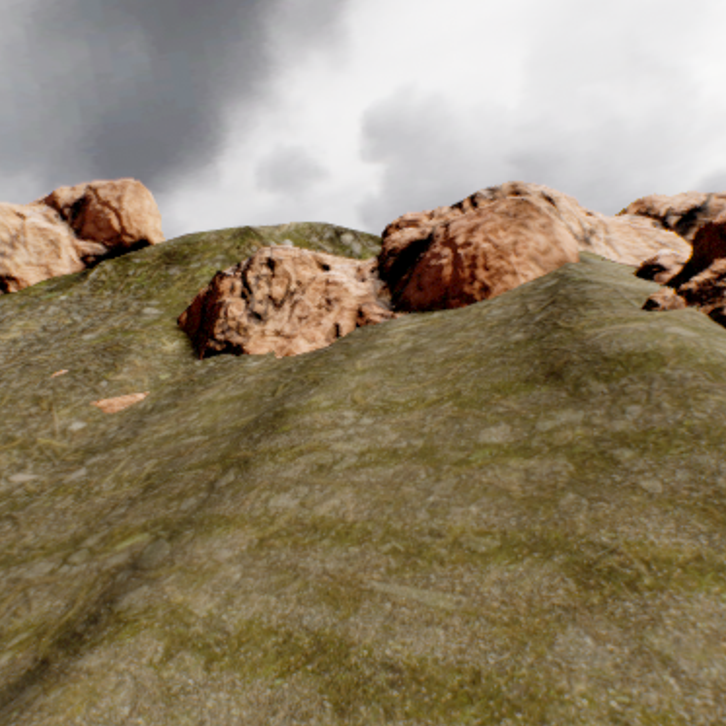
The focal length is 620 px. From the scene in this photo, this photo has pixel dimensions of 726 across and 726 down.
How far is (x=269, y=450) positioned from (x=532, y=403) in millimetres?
7195

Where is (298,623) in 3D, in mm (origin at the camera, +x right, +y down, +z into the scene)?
(-1123, 4305, 10601)

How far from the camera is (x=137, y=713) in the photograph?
908cm

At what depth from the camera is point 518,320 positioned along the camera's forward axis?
23.0 m

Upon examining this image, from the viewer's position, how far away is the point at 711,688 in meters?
8.60

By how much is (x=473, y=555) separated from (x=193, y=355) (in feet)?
88.9

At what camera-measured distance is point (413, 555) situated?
11909 mm

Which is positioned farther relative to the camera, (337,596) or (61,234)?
(61,234)

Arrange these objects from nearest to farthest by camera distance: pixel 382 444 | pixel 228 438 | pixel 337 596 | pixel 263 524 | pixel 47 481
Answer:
pixel 337 596 → pixel 263 524 → pixel 382 444 → pixel 228 438 → pixel 47 481

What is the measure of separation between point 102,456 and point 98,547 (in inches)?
321

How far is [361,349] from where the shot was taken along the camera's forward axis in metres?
26.3

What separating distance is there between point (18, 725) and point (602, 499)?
1052cm

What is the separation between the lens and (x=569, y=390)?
1645 cm

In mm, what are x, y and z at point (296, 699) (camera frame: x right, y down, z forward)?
(-992, 4762, 9141)

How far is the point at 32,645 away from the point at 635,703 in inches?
417

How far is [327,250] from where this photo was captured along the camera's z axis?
57499 millimetres

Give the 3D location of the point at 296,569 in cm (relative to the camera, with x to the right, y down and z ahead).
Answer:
(-132, 388, 1203)

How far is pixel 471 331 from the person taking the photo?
940 inches

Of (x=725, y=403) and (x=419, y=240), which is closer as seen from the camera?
(x=725, y=403)

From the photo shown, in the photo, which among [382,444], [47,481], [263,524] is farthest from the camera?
[47,481]

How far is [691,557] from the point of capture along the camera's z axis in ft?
35.2

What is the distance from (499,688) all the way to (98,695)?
581 cm
